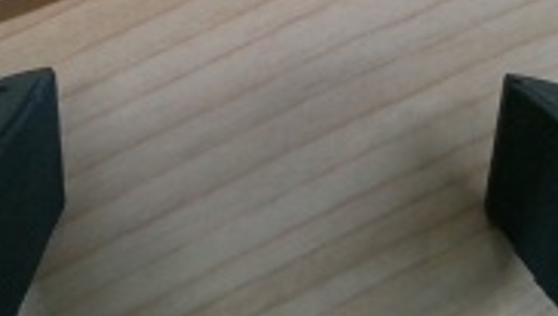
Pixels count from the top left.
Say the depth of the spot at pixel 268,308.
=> 10.2 centimeters
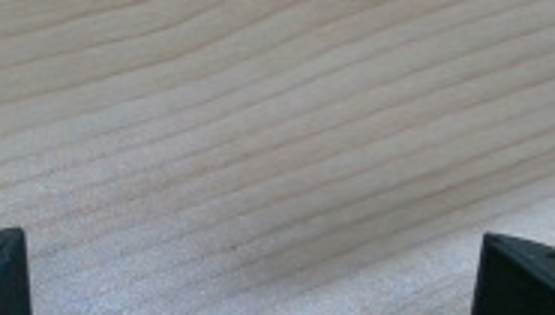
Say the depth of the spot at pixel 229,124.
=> 13.3 centimeters
